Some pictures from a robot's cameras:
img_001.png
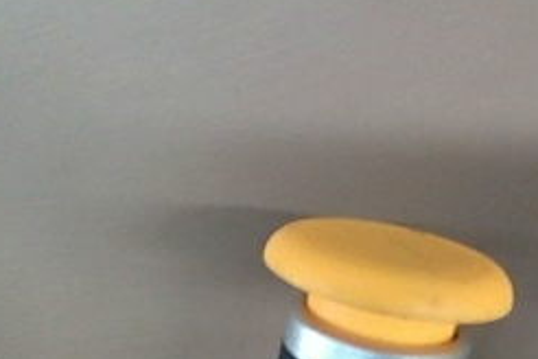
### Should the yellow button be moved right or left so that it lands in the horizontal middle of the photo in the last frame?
left

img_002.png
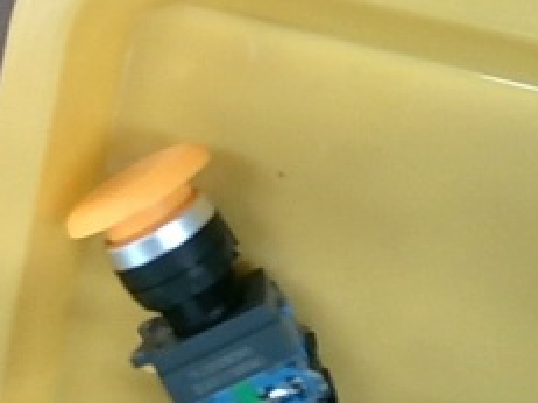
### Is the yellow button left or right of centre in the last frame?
left

